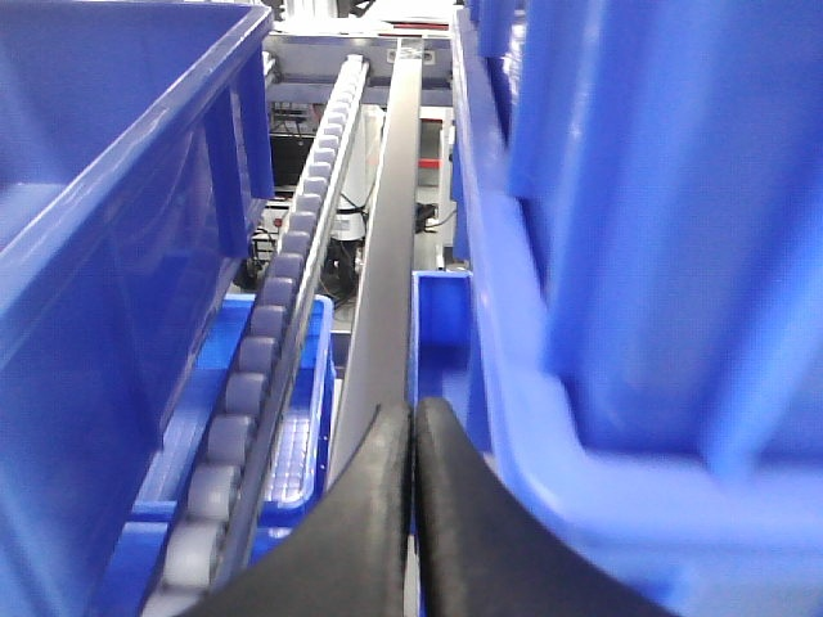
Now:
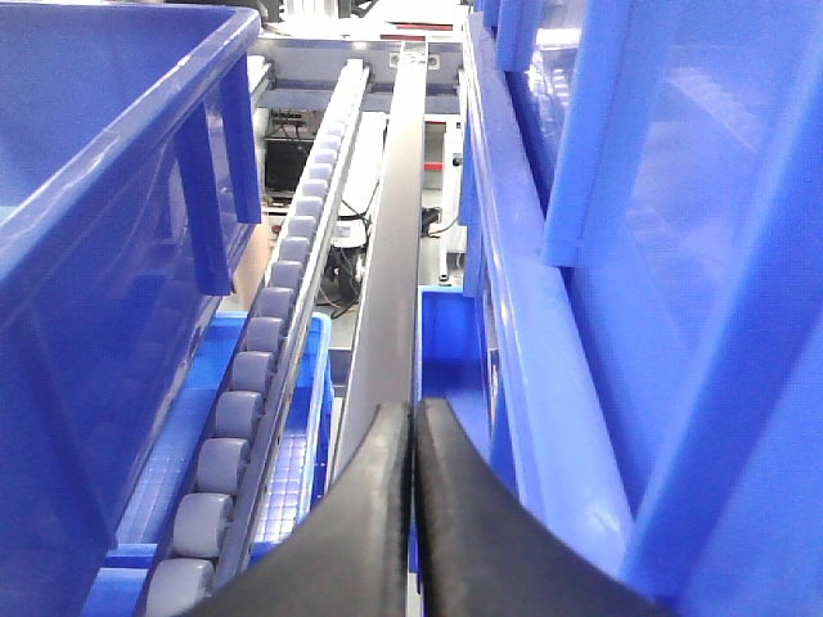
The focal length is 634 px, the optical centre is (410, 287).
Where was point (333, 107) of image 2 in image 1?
[340, 98]
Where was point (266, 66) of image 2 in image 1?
[271, 61]
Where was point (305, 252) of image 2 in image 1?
[314, 226]
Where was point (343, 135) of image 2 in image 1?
[349, 123]
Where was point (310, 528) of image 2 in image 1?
on the gripper
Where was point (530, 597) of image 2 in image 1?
on the gripper
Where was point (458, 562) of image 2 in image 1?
on the gripper
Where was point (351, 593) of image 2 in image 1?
on the gripper
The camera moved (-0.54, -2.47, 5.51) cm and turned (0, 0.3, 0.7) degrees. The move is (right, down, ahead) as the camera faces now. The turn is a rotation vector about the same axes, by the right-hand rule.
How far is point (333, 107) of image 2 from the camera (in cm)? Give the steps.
In image 1: (340, 98)
Lens distortion: small
Corrected for the turn = (340, 98) rotated by (0, -0.3, -0.7) degrees = (334, 99)
Parallax in y = 99 - 107 = -8 px, too small to triangulate
Estimated depth ≈ 63.8 cm
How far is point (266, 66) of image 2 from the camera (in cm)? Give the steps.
In image 1: (271, 61)
Lens distortion: small
Corrected for the turn = (271, 61) rotated by (0, -0.3, -0.7) degrees = (265, 62)
Parallax in y = 62 - 66 = -4 px, too small to triangulate
Estimated depth ≈ 85.6 cm
